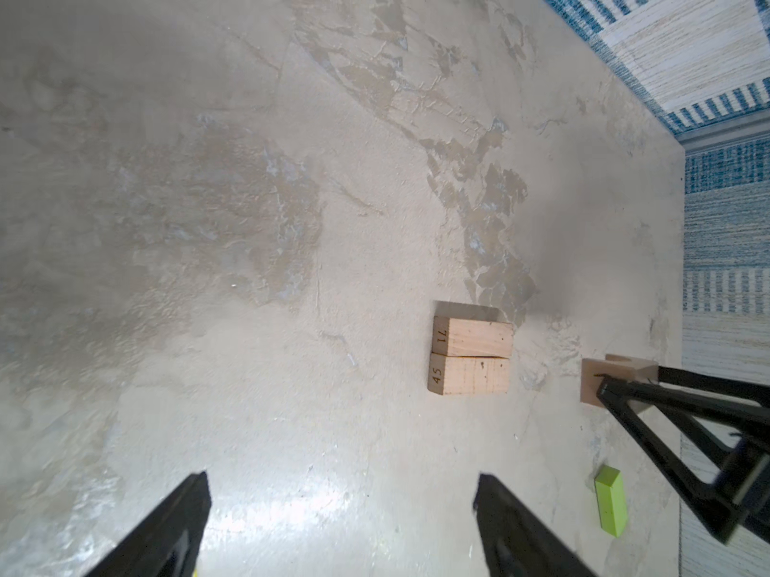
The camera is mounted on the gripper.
the lime green bar vert. offset from the gripper axis, wrist cam: down: 25.6 cm
the lime green bar L-R distance from jaws: right: 29.4 cm
